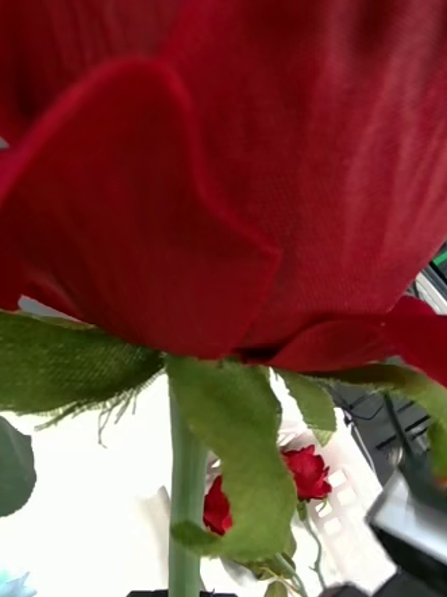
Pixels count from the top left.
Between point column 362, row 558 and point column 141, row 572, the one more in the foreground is point column 141, row 572.
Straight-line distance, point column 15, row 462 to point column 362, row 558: 461 millimeters.
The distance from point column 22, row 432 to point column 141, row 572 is 177 millimeters.
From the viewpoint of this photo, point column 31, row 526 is 444 millimeters away.
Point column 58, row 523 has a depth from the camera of 464 millimeters.
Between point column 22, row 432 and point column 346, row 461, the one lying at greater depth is point column 346, row 461.
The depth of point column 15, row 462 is 456 millimeters.
